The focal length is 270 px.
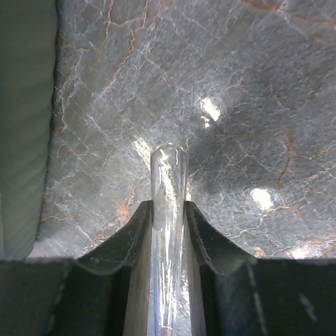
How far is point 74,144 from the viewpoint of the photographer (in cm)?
18.6

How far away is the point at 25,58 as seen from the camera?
0.386ft

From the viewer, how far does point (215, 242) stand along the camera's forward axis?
0.09 meters

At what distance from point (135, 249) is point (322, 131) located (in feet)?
0.29

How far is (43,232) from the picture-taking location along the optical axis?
0.28 meters

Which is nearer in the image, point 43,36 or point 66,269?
point 66,269

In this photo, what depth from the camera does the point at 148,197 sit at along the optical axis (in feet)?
0.59

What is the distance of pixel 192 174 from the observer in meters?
0.15

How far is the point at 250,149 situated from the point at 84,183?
12.7 cm

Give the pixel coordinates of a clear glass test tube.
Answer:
[169, 175]

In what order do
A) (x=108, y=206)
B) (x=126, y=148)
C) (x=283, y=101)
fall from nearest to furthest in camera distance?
(x=283, y=101) → (x=126, y=148) → (x=108, y=206)

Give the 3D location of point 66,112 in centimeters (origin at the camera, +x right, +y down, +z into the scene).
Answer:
(-6.5, -3.5, 17.5)

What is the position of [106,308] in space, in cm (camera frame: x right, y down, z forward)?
(-1.0, 2.4, 4.6)

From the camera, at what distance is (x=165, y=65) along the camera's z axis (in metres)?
0.13

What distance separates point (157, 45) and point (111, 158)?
3.14 inches

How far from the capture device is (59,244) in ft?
0.90

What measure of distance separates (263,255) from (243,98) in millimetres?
94

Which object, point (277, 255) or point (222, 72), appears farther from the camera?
point (277, 255)
